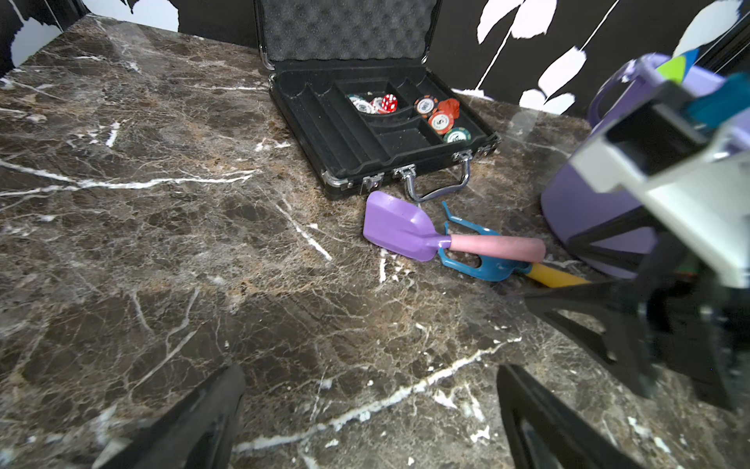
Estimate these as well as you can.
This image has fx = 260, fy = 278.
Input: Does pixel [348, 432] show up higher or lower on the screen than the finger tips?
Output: lower
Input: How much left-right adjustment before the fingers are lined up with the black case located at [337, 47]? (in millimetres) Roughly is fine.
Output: 46 to the left
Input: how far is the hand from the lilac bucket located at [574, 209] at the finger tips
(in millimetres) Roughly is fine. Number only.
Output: 353
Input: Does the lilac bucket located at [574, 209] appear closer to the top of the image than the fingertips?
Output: yes
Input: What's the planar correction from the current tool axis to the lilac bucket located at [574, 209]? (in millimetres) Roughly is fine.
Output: 257 to the right / 40 down
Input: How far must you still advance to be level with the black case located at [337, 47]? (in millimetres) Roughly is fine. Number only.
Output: 405
